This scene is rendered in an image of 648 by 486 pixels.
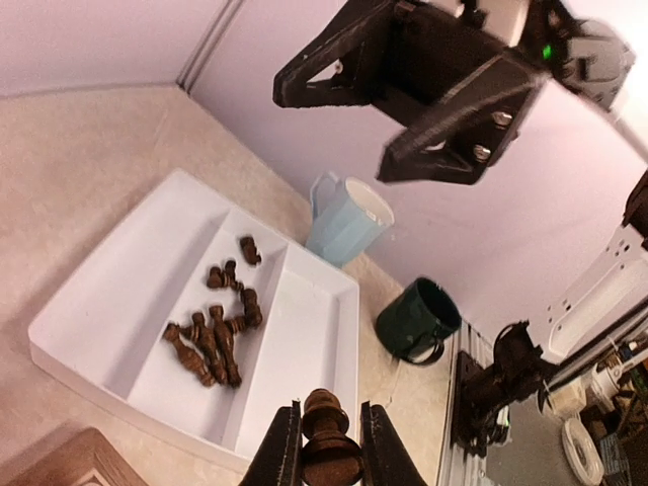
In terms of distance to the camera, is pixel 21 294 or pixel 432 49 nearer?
pixel 432 49

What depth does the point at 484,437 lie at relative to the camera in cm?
41.5

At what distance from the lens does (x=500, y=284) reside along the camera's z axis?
2.051 feet

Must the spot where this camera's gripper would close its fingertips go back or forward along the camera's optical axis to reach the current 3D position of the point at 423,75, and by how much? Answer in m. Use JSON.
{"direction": "forward", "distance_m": 0.064}

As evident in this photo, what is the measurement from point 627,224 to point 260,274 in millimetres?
445

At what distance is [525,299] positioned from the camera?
0.617m

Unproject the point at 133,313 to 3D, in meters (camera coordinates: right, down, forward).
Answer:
(-0.161, 0.059, 0.267)

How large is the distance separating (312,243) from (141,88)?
1.329 ft

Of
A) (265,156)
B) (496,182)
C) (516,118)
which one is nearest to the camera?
(516,118)

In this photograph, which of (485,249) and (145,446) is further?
(485,249)

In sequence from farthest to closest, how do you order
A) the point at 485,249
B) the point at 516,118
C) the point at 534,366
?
the point at 485,249
the point at 534,366
the point at 516,118

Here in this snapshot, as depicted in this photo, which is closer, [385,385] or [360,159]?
[385,385]

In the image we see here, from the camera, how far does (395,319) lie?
0.447 metres

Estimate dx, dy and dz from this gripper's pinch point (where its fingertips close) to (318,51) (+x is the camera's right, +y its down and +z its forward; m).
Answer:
(-0.004, -0.129, 0.038)

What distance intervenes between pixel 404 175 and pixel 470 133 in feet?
0.158

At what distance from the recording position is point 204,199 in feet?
1.301

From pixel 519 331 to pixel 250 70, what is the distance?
25.52 inches

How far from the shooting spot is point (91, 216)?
0.303 metres

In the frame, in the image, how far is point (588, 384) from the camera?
631mm

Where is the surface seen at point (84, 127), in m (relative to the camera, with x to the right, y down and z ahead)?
(-0.311, -0.150, 0.373)

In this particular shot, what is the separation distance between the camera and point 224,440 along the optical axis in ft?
0.783

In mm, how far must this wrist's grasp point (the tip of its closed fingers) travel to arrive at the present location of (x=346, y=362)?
276

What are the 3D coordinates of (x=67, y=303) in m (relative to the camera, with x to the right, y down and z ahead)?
(-0.198, 0.046, 0.223)

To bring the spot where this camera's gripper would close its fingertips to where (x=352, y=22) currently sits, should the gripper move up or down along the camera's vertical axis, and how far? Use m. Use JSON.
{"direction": "up", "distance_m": 0.147}

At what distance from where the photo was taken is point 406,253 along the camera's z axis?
666 mm

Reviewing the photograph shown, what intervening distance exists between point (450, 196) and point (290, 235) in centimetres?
29.5

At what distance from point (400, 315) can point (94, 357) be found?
349 millimetres
